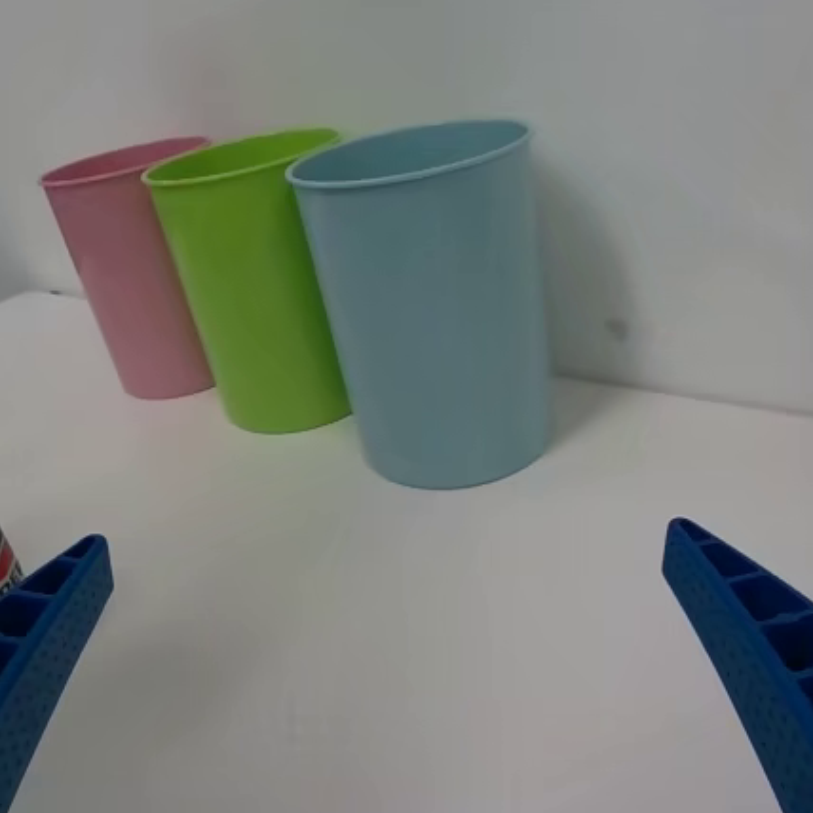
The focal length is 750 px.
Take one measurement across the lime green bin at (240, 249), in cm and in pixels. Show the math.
Actual size ≈ 26.8 cm
Edges: (238, 141), (293, 431)
Size in the image = √((293 - 238)² + (431 - 141)²) = 295 px
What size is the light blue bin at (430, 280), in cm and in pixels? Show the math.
Actual size ≈ 26.3 cm
Edges: (406, 129), (438, 487)
Size in the image = √((438 - 406)² + (487 - 129)²) = 359 px
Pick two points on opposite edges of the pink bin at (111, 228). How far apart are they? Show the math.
Actual size ≈ 25.1 cm
Edges: (124, 149), (128, 393)
Size in the image = √((128 - 124)² + (393 - 149)²) = 244 px
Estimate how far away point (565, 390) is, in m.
0.61
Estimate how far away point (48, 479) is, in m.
0.63
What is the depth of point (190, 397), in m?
0.72
